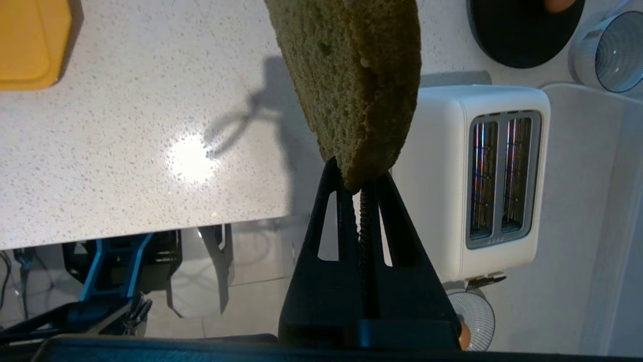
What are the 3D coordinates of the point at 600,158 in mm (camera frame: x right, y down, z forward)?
(519, -44, 614)

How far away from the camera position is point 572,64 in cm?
54.4

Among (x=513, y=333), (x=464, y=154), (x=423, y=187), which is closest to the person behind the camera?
(x=464, y=154)

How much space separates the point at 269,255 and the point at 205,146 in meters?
0.915

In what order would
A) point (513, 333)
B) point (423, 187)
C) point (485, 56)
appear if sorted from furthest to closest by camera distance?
1. point (513, 333)
2. point (485, 56)
3. point (423, 187)

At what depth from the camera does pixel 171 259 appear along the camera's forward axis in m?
1.049

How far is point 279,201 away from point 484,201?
0.262m

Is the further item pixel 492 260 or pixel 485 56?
pixel 485 56

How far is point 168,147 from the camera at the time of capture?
16.03 inches

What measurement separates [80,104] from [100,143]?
4.7 cm

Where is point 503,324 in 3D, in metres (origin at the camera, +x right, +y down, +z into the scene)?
(0.356, 0.283, 0.649)

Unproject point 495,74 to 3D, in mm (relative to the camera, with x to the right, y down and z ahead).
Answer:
(265, -166, 506)

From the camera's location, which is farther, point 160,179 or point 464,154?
point 160,179

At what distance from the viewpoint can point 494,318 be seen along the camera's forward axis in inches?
24.97

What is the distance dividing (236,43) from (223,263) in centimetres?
84.7

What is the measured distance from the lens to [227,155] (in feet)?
1.407

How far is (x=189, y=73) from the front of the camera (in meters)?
0.394

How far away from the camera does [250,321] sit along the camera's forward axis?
4.221 ft

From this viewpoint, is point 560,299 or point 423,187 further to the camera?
point 560,299

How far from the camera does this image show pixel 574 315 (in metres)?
0.688

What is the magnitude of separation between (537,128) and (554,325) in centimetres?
54.3

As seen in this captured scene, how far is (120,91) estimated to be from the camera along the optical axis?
0.380 metres

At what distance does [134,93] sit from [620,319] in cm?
94.6
